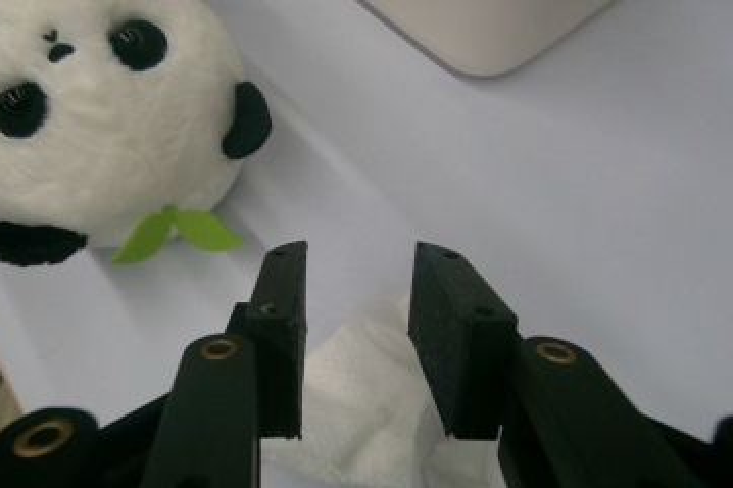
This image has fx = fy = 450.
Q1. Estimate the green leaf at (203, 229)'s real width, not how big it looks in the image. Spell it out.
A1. Two centimetres.

